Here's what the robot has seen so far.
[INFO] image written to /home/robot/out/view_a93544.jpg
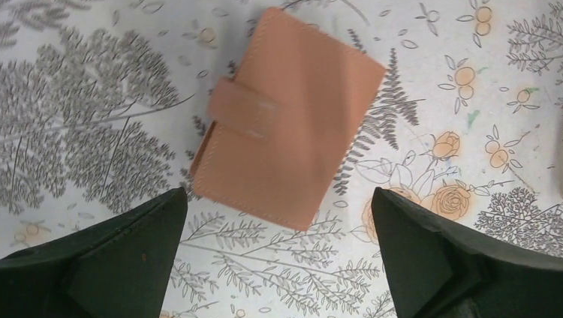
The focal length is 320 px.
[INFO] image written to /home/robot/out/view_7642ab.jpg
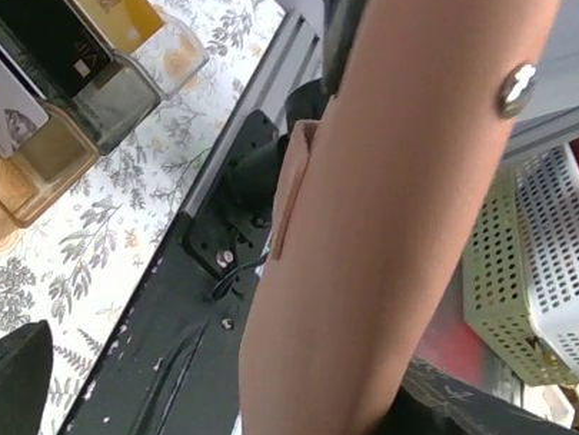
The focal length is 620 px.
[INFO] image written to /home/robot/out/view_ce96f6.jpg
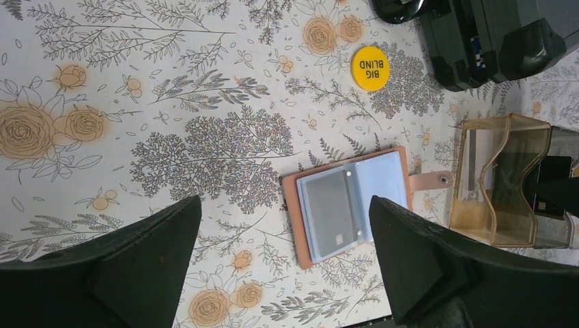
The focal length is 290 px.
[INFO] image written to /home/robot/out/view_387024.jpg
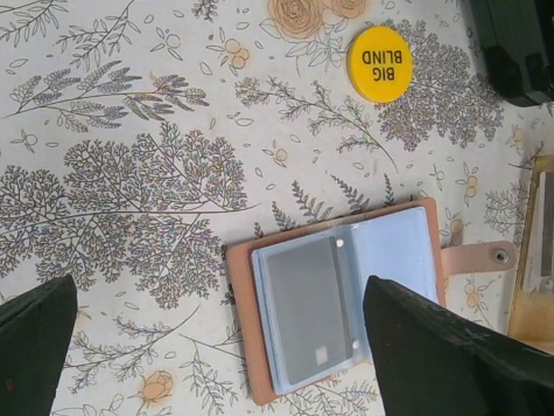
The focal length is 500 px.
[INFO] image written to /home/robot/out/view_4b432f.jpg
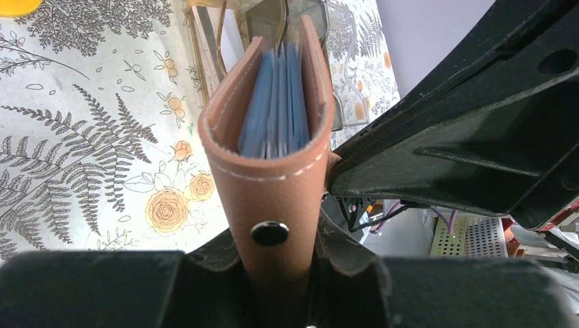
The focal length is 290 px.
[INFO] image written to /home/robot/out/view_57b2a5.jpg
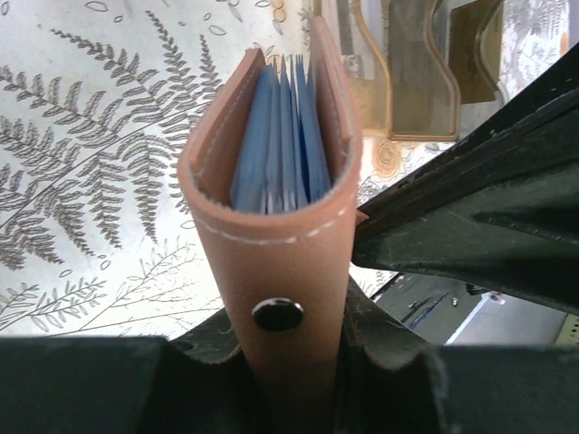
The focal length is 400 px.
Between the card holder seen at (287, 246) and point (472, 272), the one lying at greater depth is point (472, 272).
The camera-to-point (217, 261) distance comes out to 5.1 cm.
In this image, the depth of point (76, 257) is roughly 18.6 cm.
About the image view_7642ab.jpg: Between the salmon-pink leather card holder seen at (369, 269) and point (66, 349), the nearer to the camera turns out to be the salmon-pink leather card holder seen at (369, 269).
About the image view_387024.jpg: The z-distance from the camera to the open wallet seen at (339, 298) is 33.1 cm.
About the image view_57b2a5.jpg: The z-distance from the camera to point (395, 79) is 30.8 cm.
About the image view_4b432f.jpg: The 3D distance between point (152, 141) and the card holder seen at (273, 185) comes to 23.8 cm.
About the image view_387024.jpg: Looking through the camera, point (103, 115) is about 27.1 cm away.
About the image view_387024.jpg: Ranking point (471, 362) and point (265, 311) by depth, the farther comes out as point (265, 311).
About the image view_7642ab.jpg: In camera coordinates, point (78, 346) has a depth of 38.2 cm.
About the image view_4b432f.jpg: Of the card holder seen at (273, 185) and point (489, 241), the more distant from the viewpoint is point (489, 241).
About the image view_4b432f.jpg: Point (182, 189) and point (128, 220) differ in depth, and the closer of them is point (128, 220).
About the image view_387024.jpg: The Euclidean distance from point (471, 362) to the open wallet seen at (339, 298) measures 24.5 cm.
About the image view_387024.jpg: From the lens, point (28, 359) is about 10.7 cm away.
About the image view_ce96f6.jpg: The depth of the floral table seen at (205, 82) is 27.4 cm.
